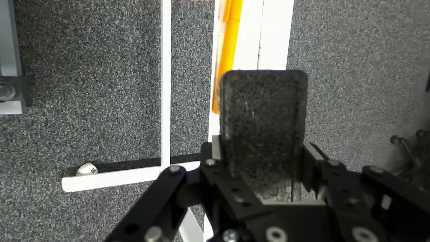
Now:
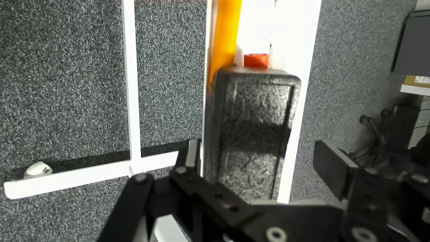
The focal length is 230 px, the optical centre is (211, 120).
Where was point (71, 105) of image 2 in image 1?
[116, 116]
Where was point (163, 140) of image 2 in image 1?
[189, 151]
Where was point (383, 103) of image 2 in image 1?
[418, 124]
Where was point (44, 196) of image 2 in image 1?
[89, 193]
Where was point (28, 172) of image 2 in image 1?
[79, 171]
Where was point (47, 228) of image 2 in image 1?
[89, 220]
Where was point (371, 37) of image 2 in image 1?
[400, 57]
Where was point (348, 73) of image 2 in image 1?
[375, 92]
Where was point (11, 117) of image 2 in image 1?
[71, 125]
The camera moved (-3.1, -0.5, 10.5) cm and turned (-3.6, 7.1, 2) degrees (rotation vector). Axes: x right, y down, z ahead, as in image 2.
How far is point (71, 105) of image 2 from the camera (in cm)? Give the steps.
Same point in image 1: (116, 116)
Lens distortion: small
Corrected for the turn = (116, 116) rotated by (3.6, -7.1, -2) degrees = (80, 105)
Parallax in x = 80 - 71 = 9 px, too small to triangulate
Depth by eye ~ 80.7 cm
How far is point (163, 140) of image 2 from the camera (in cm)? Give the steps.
Same point in image 1: (189, 151)
Lens distortion: small
Corrected for the turn = (189, 151) rotated by (3.6, -7.1, -2) degrees = (161, 138)
Parallax in x = 161 - 163 = -2 px, too small to triangulate
Depth by eye ~ 102.6 cm
